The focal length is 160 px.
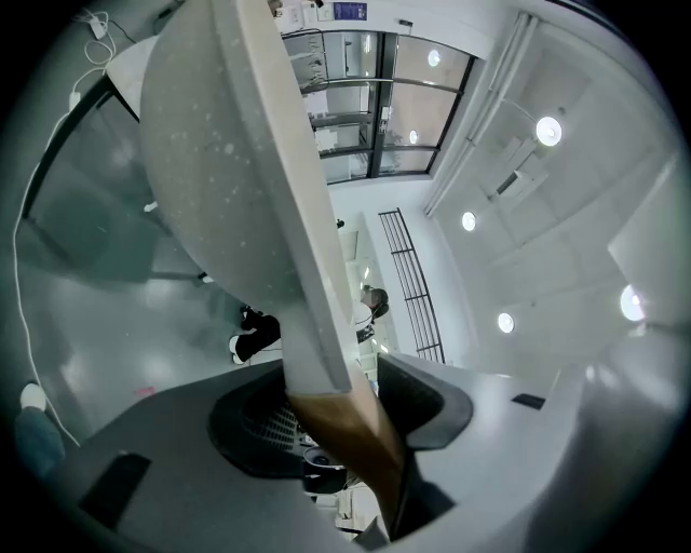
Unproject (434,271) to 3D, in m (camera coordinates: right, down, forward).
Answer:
(2.679, -0.120, 4.267)

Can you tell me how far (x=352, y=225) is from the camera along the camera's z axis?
17.583 ft

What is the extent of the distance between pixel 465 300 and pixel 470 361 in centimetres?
173.6

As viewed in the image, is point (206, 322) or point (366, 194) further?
point (366, 194)

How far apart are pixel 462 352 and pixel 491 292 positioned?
1.81m

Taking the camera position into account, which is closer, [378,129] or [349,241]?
[378,129]

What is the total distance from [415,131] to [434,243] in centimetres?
309.9

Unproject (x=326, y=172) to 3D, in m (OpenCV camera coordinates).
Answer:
(-0.320, -2.450, 3.479)

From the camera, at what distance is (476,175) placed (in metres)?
2.99

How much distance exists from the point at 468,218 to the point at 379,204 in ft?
7.98

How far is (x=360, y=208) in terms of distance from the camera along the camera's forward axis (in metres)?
4.60

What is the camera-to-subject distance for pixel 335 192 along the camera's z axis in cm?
380.5

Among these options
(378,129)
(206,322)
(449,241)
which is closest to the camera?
(206,322)

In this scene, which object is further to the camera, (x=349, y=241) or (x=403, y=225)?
(x=349, y=241)

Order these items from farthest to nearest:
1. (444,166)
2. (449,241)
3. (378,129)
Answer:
(449,241), (444,166), (378,129)

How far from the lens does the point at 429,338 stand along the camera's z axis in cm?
378.6

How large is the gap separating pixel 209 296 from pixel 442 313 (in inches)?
189.31

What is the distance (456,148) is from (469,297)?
13.004ft

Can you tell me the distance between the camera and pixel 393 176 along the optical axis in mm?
3816

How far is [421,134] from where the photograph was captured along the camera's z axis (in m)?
2.73

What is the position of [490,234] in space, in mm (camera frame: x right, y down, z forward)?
(3757, -1025, 3168)

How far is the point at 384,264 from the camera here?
4.36m

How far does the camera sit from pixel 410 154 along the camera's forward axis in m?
3.29
